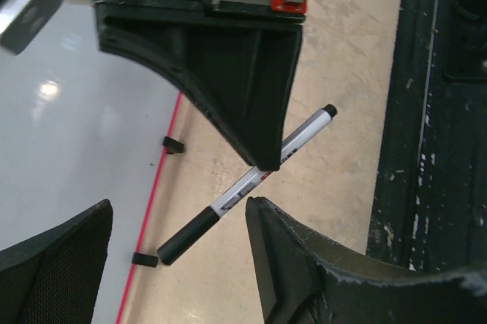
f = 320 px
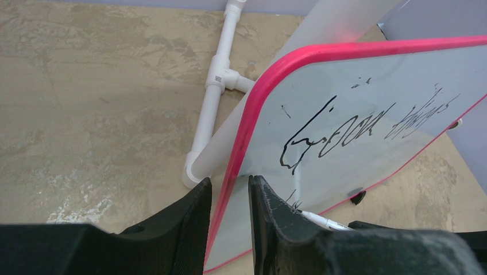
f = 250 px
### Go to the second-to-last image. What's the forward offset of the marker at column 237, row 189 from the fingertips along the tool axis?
About 2.6 centimeters

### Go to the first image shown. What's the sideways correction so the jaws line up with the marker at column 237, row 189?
Right by 2.9 centimeters

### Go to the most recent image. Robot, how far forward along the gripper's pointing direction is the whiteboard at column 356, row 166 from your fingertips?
About 7.5 centimeters

